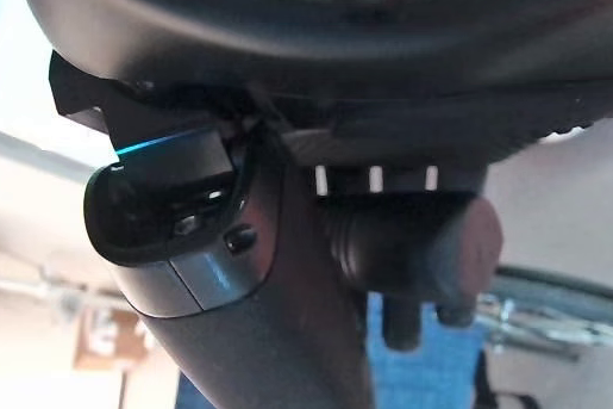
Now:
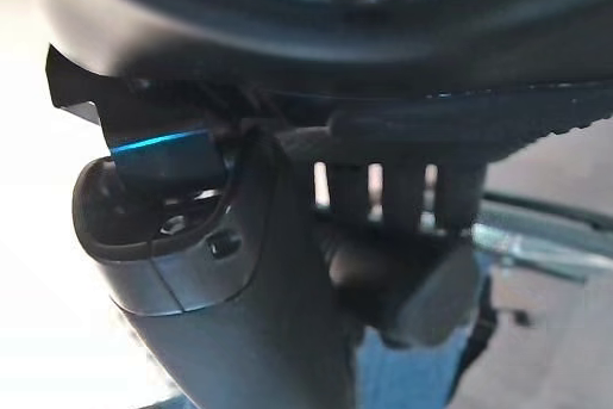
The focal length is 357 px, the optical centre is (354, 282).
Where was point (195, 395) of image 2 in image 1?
on the gripper
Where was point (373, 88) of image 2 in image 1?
on the gripper
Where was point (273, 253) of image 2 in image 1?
on the gripper
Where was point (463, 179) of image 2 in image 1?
on the gripper
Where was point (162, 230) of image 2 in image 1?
on the gripper
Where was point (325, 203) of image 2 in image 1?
hidden
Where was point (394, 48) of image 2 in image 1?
on the gripper
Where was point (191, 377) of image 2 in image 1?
on the gripper
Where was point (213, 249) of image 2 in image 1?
on the gripper
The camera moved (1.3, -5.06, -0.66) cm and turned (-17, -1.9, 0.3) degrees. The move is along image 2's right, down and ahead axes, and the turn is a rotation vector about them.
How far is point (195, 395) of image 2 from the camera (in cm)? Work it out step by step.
Match in image 1: it moves with the camera, so can't triangulate
Depth by eye ≈ 7.2 cm
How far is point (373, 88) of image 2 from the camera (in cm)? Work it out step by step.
Match in image 1: it moves with the camera, so can't triangulate
Depth by eye ≈ 5.0 cm
